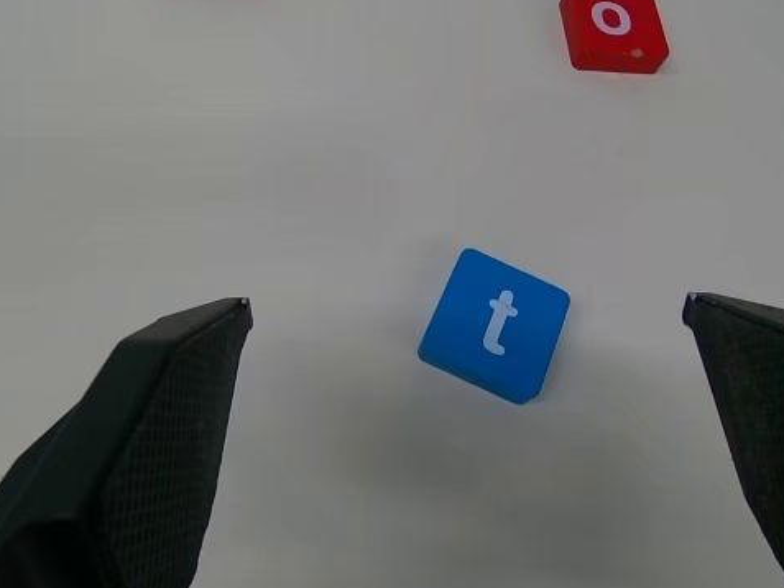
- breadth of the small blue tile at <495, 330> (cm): 3.2
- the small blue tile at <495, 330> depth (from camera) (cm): 16.7
